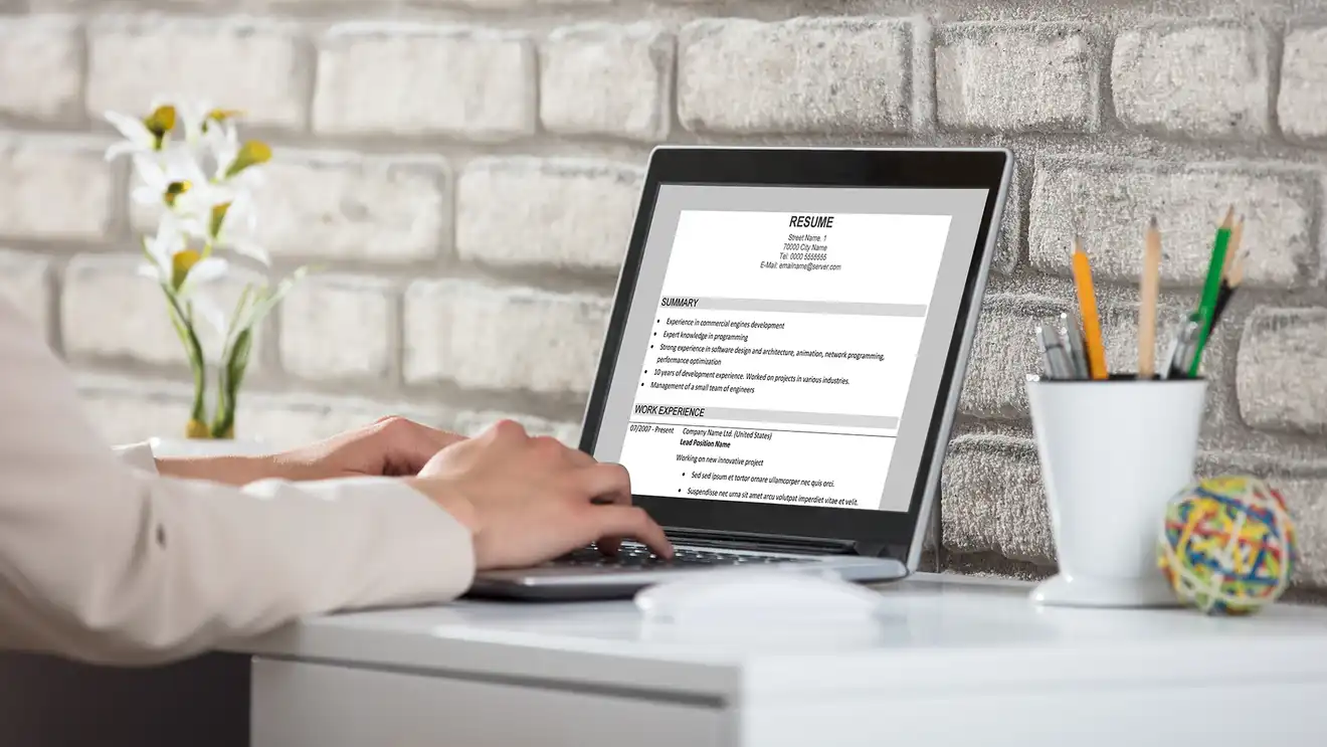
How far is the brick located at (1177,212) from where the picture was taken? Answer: 157.2 cm
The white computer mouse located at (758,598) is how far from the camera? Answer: 130.3 cm
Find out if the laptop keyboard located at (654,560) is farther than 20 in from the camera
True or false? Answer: True
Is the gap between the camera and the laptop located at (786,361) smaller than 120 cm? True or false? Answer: False
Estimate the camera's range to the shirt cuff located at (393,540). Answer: 132.4 cm
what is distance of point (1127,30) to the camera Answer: 160.0 cm
